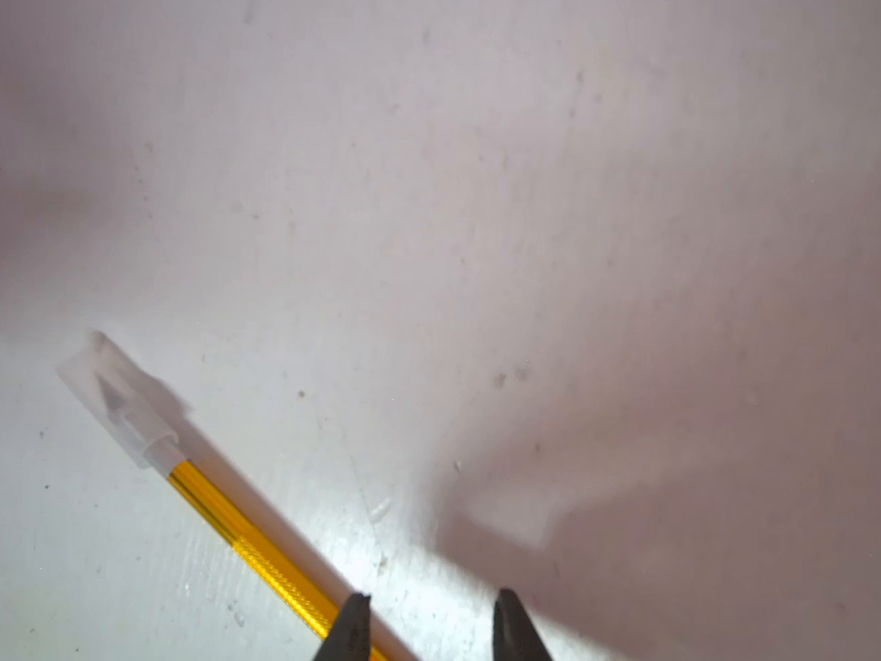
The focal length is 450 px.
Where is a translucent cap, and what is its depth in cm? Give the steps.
Pixel: (98, 371)
Edge pixels: (79, 352), (177, 465)
Size in the image = √((177 − 79)² + (465 − 352)²) = 150 px
Actual size ≈ 5.0 cm
Depth = focal length × actual size / size in the image = 450 × 5.0 / 150 = 15.0 cm
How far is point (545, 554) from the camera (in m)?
0.11
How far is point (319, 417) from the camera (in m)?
0.12
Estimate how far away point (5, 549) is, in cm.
16.8
